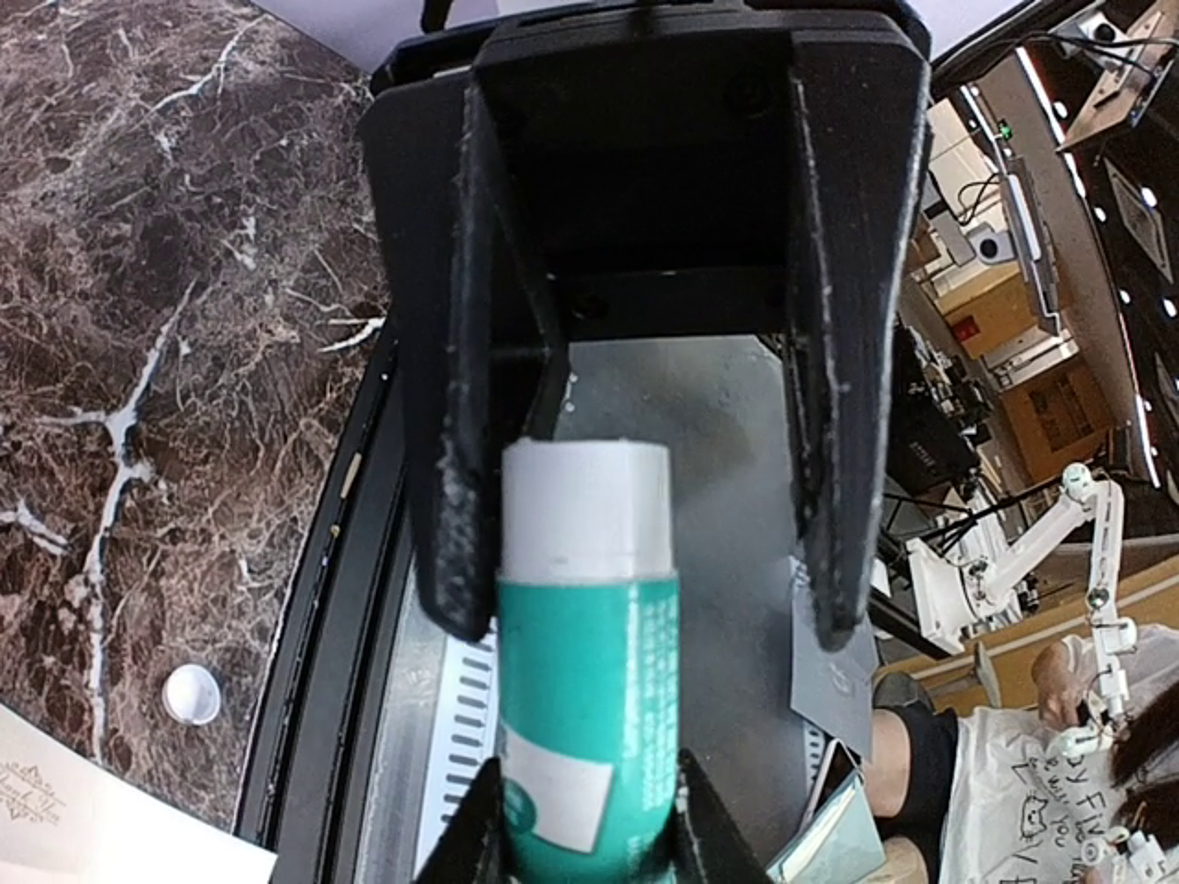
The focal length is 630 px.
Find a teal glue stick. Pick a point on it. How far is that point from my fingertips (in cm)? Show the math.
Where the fingertips would meet: at (588, 779), depth ≈ 9.2 cm
Teal glue stick: at (586, 569), depth ≈ 6.9 cm
Forward = object depth - fingertip depth = 6.9 - 9.2 = -2.3 cm
Right of the fingertips ≈ -0.1 cm
Down from the fingertips ≈ -4.0 cm
Straight-line distance = √(forward² + right² + down²) = √((-2.3)² + (-0.1)² + (-4.0)²) = 4.6 cm
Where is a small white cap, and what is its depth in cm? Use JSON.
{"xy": [190, 689], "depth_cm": 21.9}
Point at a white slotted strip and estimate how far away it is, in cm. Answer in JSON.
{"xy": [465, 717], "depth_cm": 31.1}
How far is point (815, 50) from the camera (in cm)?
7.3
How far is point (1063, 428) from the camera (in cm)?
447.4
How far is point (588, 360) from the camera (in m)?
0.52
